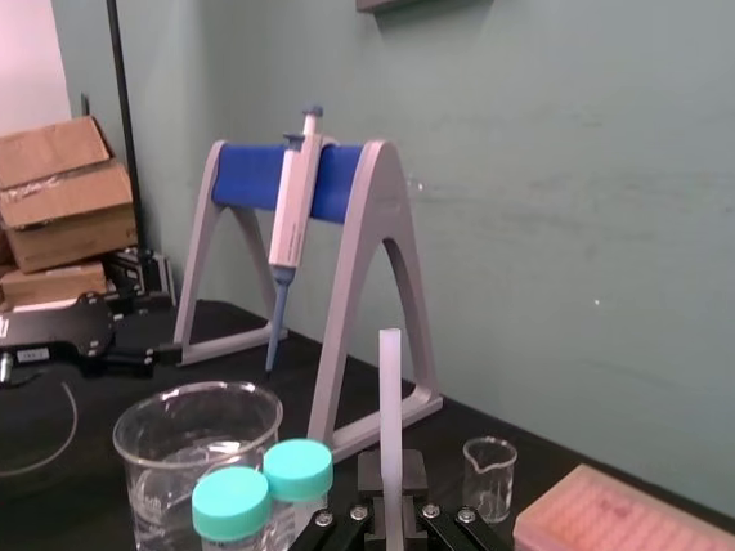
Which is at less depth: pixel x=59, y=379 or pixel x=323, y=276? Tell me briefly.
The closer one is pixel x=59, y=379.
Checking: how far is pixel x=446, y=415 from my camera right now? Tell me briefly.
Roughly 519 millimetres.
How far is pixel x=17, y=251 located from pixel x=527, y=355? Tell me briefly.
Somewhere around 1603 millimetres.
i need the depth for pixel x=527, y=355
Tell me briefly.
Pixel x=527, y=355 sits about 772 millimetres away.
